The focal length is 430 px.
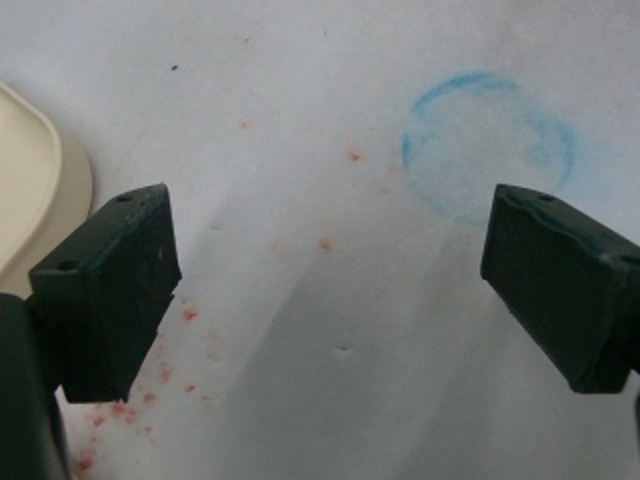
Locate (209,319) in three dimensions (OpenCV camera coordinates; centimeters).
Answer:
(-3.3, 2.3, 12.6)

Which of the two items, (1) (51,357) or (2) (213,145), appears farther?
(2) (213,145)

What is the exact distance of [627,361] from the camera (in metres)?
0.070

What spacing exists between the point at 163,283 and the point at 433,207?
7.4cm

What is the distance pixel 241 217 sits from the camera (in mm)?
135

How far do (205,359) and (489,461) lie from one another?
7.6 cm

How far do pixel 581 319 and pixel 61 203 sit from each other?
14.0 cm

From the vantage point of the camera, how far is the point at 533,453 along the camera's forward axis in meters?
0.097

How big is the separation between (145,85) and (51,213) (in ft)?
0.210

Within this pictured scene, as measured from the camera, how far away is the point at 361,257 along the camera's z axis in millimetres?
122

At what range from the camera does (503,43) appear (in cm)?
13.3

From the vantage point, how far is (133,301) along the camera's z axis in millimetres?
80

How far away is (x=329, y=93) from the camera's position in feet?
0.466

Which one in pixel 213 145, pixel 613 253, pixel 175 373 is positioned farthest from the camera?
pixel 213 145

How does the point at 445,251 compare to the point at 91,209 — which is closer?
the point at 445,251

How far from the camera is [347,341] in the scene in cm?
11.5

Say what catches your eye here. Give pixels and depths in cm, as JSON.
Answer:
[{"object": "blue circle", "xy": [489, 145], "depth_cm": 12.3}]

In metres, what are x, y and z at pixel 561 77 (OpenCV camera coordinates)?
(0.069, -0.047, 0.125)
